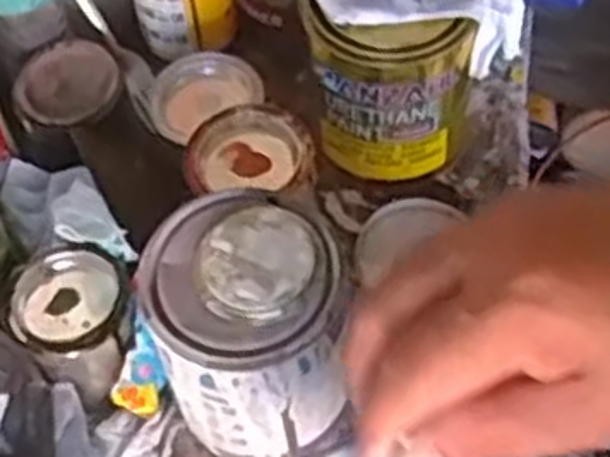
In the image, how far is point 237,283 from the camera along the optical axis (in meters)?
0.544

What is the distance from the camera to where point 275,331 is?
0.540 meters

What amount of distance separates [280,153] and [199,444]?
177 mm

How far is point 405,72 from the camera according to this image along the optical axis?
628 mm

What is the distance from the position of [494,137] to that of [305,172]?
176 millimetres

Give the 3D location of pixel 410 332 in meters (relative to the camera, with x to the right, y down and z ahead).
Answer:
(0.030, 0.030, 0.324)

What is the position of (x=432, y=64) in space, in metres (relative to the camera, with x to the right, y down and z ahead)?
(0.074, -0.096, 0.642)

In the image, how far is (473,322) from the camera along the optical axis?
315 mm

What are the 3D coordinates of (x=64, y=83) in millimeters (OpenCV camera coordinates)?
(-159, -96, 717)

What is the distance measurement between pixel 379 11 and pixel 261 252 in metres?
0.169

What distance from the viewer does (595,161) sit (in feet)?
5.370

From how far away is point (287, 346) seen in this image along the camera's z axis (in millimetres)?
537

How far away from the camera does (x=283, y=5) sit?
2.462 feet

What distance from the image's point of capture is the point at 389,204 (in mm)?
712

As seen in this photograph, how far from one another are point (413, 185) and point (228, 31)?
0.174m

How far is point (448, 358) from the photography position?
317mm
